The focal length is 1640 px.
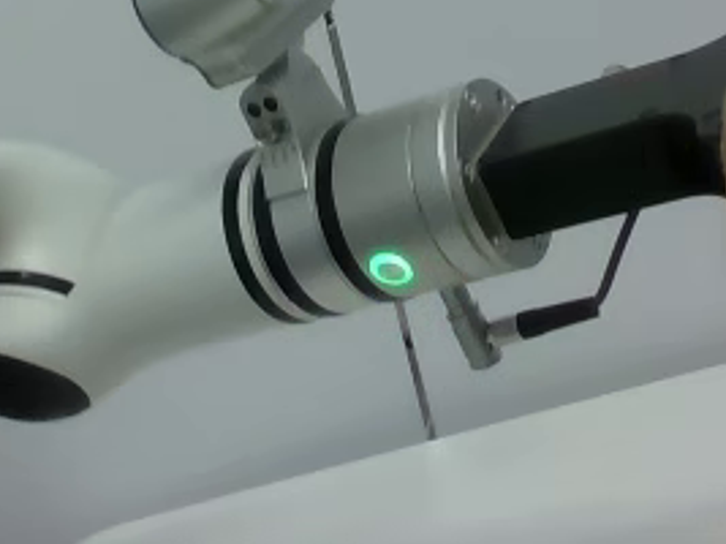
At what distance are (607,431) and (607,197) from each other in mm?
328

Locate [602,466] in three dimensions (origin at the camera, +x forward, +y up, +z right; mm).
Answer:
(767, -88, 109)

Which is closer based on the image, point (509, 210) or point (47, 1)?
point (509, 210)

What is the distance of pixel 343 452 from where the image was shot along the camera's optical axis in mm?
880

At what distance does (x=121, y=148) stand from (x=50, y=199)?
0.847 feet

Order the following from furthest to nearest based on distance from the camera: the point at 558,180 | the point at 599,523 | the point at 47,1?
1. the point at 47,1
2. the point at 599,523
3. the point at 558,180

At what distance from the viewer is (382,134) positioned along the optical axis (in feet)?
1.728

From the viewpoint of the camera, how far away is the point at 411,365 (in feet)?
2.875

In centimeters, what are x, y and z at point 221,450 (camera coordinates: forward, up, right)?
(87.4, -9.3, -7.4)

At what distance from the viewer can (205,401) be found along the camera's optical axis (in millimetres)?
869

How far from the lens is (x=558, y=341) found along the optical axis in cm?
87.8

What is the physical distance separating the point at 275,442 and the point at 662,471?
22.0 cm

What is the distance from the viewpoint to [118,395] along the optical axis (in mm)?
864

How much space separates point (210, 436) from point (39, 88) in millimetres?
203

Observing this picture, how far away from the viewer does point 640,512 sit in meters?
0.706

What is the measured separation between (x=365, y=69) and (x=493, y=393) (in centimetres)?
18.5

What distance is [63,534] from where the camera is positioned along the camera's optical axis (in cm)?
87.1

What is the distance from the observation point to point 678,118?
48.5 centimetres

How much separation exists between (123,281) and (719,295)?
405mm

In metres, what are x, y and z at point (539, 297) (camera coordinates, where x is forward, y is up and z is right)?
(0.874, -0.013, 0.093)

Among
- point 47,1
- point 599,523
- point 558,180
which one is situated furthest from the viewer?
point 47,1

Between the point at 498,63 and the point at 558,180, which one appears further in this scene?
the point at 498,63
